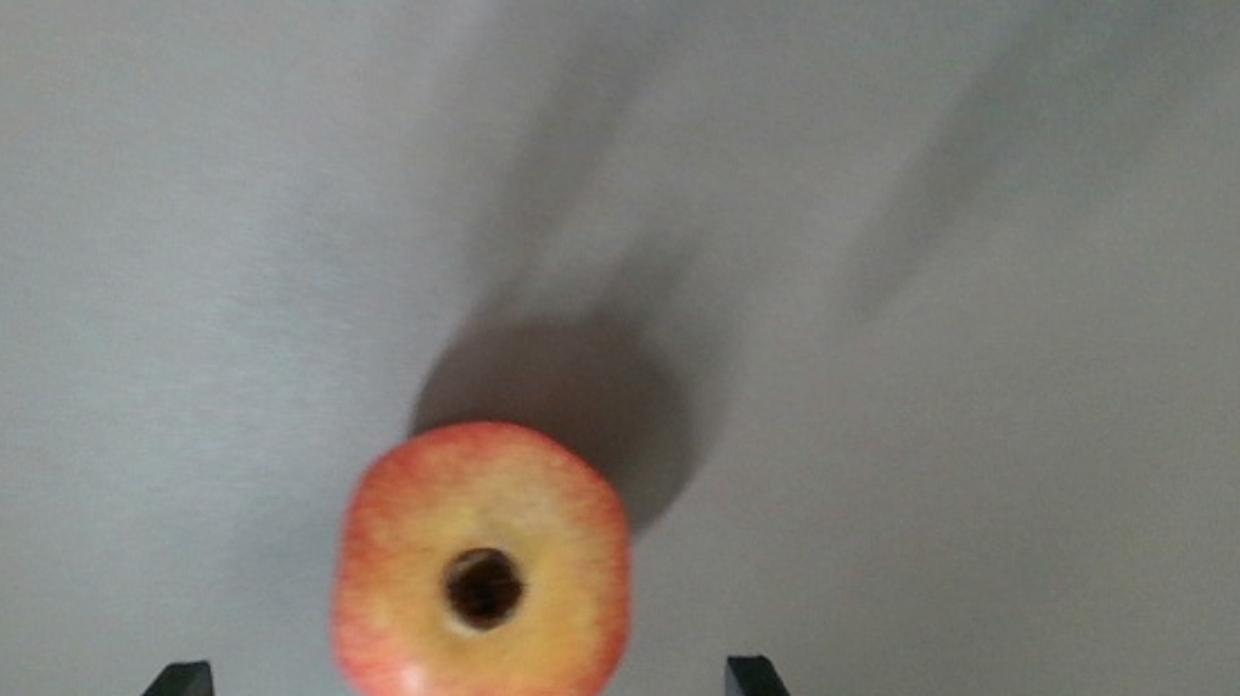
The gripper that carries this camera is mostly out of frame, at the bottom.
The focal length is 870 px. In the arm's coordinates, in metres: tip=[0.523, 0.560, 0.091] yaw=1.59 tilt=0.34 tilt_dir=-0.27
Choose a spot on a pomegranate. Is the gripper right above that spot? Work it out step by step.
Pomegranate: at (480, 578)
Spot straight below the gripper: (491, 575)
Gap right in the image ~ -0.002 m
Gap up in the image ~ -0.002 m
Image right, in the arm's axes = (cos(yaw), sin(yaw)) = (cos(1.59), sin(1.59)) = (-0.019, 1.000)
Image up, in the arm's axes = (-sin(yaw), cos(yaw)) = (-1.000, -0.019)
Move = gap right * image right + gap up * image up = -0.002 * (-0.019, 1.000) + (-0.002) * (-1.000, -0.019) = (0.002, -0.002) m
Target = tip + move = (0.523, 0.560) + (0.002, -0.002) = (0.525, 0.558) m
Length of the move = sqrt(0.002**2 + (-0.002)**2) = 0.003 m
Lined up (within 0.02 m)? 0.003 < 0.02, so yes
